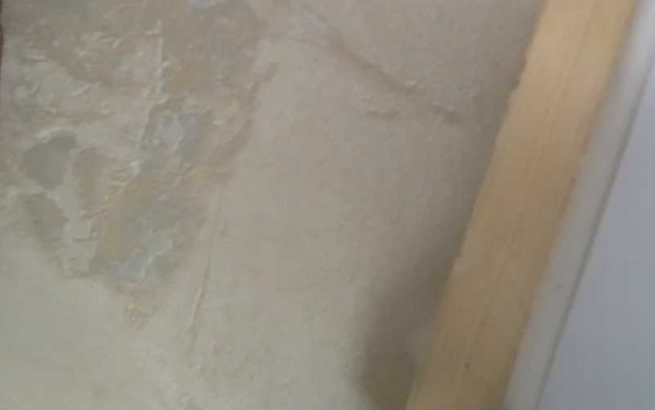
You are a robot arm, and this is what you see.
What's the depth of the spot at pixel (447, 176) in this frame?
Somewhere near 11 cm.
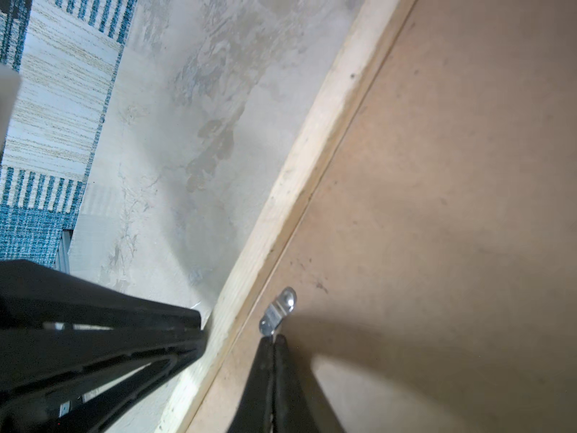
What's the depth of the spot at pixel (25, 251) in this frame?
Somewhere near 45 cm.
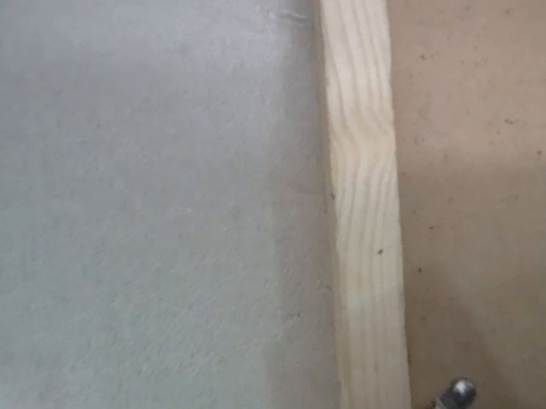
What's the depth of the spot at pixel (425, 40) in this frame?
Somewhere near 11 cm.
